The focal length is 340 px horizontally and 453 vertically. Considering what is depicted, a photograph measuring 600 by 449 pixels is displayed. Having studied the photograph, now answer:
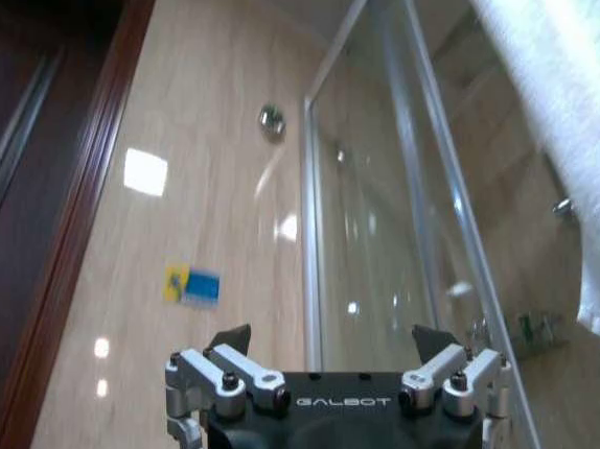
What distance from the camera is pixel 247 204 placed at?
0.92 metres

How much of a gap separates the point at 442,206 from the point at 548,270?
0.78m

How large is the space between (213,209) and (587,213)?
735mm

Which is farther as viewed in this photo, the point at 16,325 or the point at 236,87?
the point at 236,87

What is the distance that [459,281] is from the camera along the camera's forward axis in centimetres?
51.4

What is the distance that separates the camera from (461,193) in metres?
0.56

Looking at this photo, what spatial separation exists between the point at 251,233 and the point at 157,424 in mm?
387

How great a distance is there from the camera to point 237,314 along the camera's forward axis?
0.79 metres

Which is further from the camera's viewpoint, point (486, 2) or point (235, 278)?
point (235, 278)

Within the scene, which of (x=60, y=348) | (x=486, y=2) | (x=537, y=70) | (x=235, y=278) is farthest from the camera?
(x=235, y=278)

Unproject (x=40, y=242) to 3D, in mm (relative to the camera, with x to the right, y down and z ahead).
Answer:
(-555, 29, 746)

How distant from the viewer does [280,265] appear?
88.9cm

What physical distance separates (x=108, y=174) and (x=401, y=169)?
0.64 metres

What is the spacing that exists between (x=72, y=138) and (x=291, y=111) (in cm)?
62.1

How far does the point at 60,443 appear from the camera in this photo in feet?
1.87

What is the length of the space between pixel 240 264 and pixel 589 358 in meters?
1.01

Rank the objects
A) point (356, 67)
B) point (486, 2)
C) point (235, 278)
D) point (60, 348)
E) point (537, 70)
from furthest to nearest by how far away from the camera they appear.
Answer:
point (356, 67)
point (235, 278)
point (60, 348)
point (486, 2)
point (537, 70)

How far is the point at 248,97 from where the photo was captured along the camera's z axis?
107.8 cm

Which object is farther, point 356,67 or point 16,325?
point 356,67

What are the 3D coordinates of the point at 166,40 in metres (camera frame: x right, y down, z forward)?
(-0.387, -0.404, 1.002)

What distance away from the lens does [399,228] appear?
66.9cm

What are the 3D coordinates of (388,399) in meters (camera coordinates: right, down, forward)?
(0.034, 0.050, 0.126)

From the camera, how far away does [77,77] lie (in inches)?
36.83
